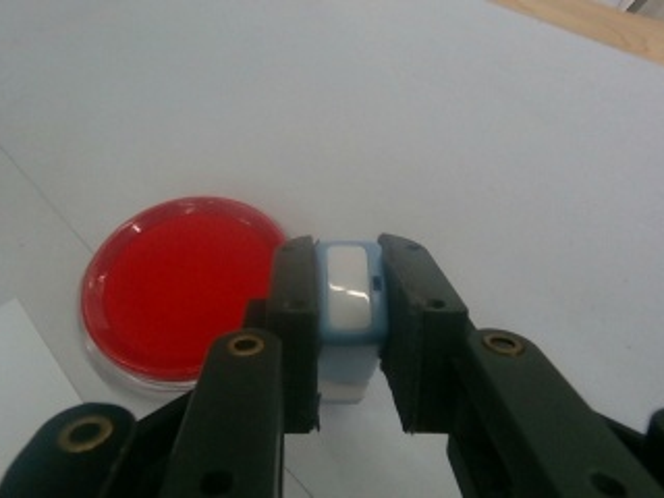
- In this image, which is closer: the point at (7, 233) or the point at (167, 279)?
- the point at (167, 279)
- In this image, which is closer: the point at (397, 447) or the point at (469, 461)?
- the point at (469, 461)
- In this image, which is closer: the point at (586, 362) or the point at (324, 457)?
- the point at (324, 457)
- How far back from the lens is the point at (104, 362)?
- 15.4 cm
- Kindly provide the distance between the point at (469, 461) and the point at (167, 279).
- 12.3 cm
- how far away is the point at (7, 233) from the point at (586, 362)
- 23.4 cm
